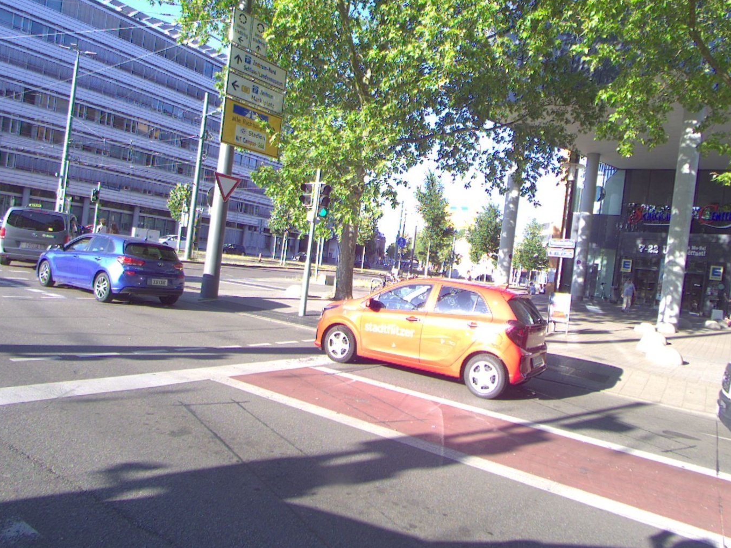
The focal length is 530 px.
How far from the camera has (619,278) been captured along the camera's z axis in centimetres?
3498

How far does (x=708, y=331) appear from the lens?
2320 centimetres

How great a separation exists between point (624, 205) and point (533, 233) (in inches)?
622

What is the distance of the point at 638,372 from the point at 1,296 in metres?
12.5

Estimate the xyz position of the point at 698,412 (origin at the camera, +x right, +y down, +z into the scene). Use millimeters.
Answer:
(4943, 1969, 7706)

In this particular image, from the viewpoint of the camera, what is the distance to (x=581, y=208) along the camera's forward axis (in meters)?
34.8

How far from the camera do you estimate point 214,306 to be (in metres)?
13.9

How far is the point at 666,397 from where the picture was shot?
839 centimetres

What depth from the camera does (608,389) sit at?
8587 mm

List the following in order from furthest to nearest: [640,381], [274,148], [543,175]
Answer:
[543,175] → [274,148] → [640,381]

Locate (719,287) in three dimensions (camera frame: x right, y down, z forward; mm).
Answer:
(20284, 761, 29720)

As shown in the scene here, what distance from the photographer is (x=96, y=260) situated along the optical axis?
39.4 ft

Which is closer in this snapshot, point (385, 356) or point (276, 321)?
point (385, 356)

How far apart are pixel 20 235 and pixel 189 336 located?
413 inches

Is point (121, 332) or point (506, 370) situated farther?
point (121, 332)

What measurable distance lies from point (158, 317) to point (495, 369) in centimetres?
695

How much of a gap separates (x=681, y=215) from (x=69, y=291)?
22900 millimetres

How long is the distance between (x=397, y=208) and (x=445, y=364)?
9885 millimetres

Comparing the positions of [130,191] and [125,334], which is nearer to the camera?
[125,334]

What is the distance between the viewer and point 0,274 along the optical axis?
14.9 meters

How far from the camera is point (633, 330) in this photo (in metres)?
20.7

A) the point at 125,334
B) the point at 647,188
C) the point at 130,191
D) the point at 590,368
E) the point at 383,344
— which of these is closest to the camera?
the point at 383,344

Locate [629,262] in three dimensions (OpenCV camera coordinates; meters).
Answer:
(17.34, -0.72, 34.29)
